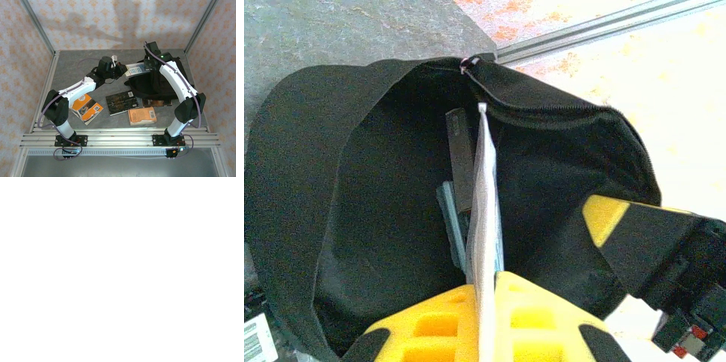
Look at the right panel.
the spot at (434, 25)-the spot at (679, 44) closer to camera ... The spot at (434, 25)
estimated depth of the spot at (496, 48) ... 27.1 in
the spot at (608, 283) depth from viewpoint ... 8.0 in
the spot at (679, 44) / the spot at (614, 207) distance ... 21.3 in
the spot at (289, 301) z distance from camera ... 6.9 in
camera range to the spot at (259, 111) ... 8.9 in
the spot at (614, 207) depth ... 7.4 in
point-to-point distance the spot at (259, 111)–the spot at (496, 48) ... 22.4 in
